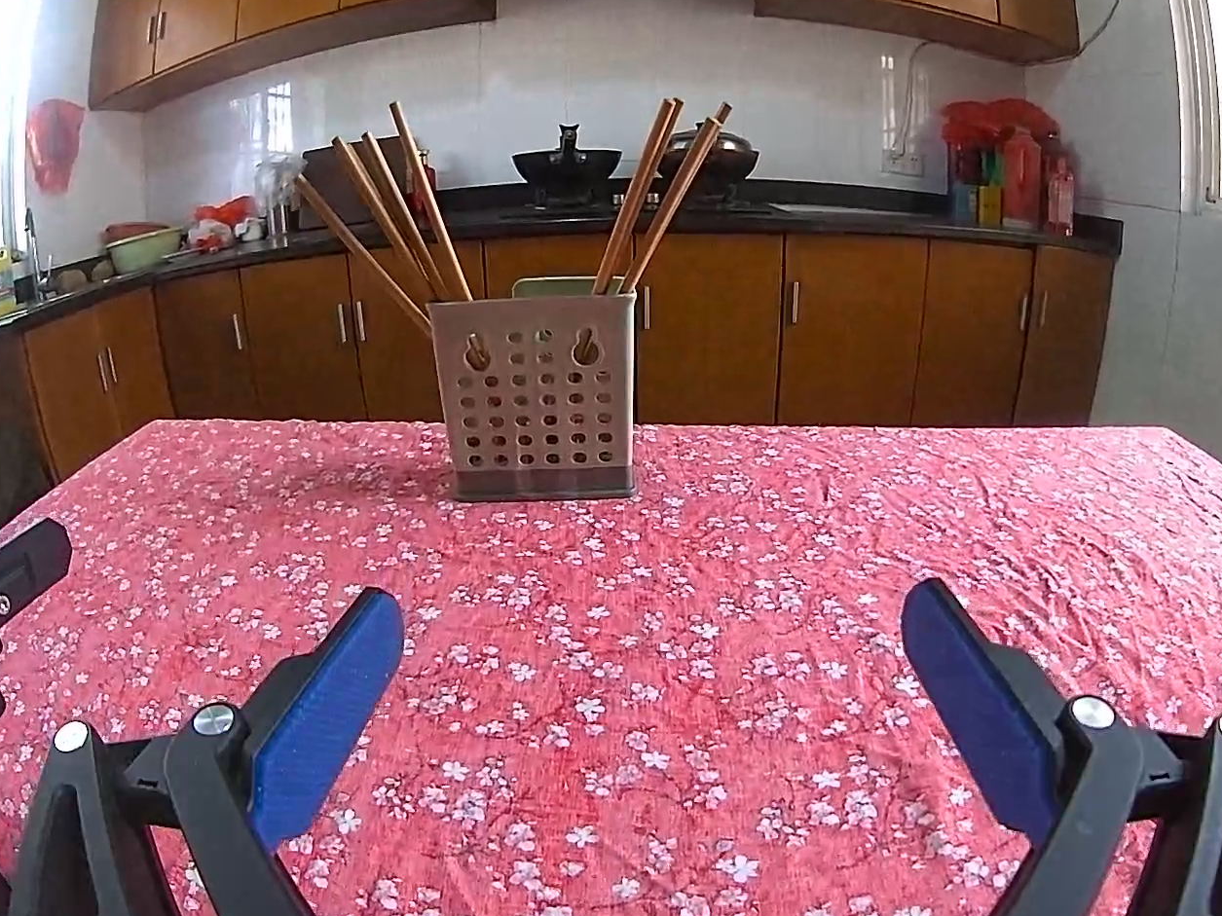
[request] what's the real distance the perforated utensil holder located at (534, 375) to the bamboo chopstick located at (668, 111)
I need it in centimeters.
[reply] 18.3 centimeters
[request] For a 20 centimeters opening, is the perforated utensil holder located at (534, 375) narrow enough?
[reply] yes
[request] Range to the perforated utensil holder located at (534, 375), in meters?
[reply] 0.380 meters
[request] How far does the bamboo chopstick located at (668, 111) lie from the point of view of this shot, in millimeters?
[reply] 289 millimeters
